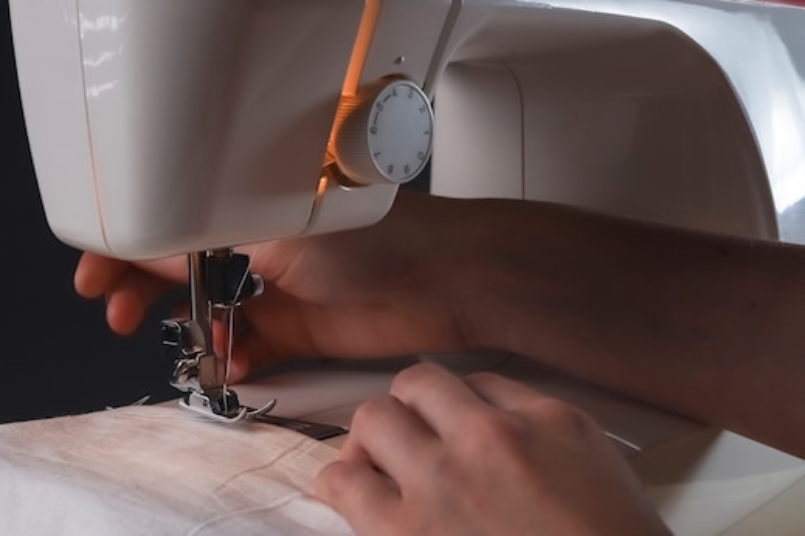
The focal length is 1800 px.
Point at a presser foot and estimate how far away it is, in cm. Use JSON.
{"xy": [222, 408], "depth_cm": 58.8}
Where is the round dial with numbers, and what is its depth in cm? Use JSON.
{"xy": [385, 134], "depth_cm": 53.3}
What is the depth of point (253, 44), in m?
0.504
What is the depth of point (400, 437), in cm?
49.6
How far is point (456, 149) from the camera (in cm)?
75.1
